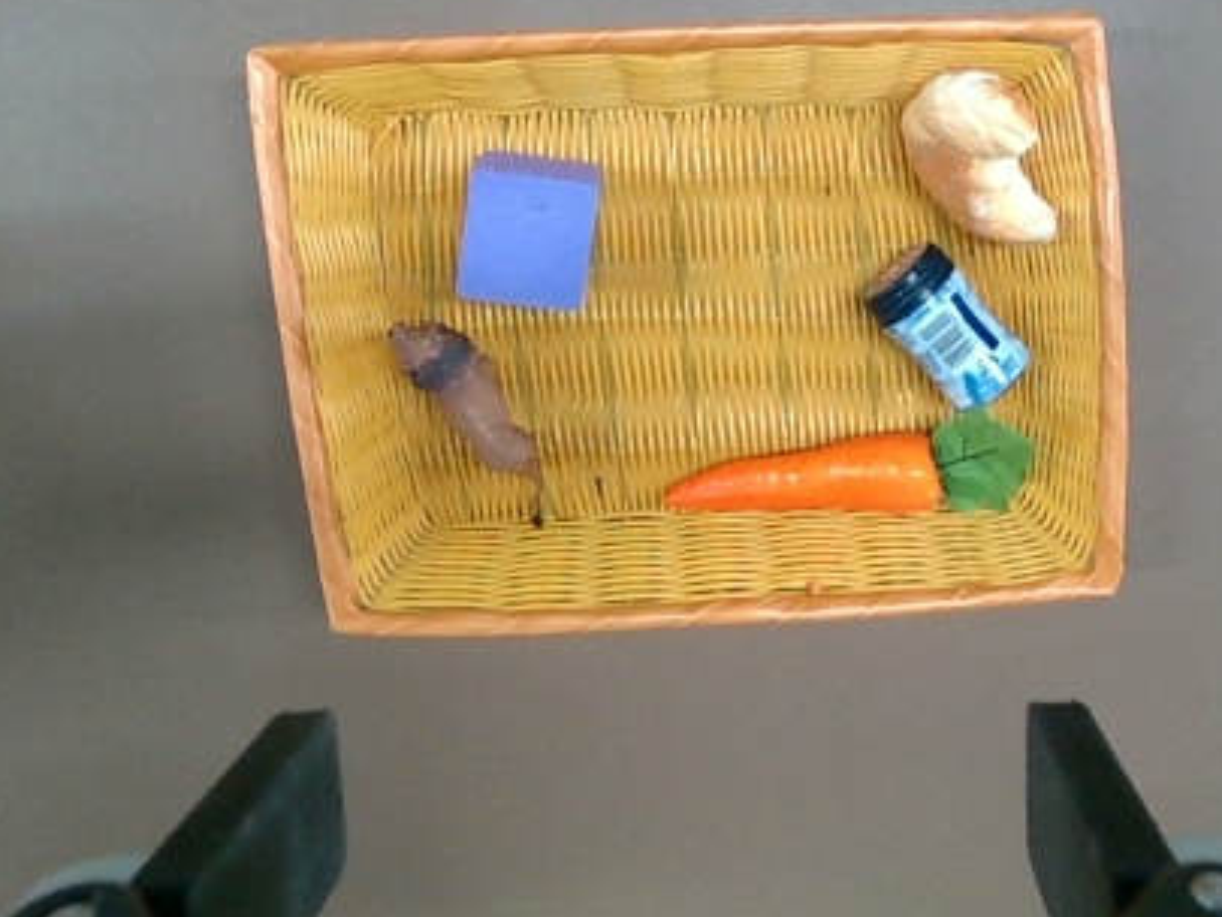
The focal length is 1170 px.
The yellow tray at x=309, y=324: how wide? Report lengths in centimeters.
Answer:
28.2 cm
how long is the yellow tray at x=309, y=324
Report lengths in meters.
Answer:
0.395 m
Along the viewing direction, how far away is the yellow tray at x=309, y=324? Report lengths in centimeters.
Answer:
54.1 cm
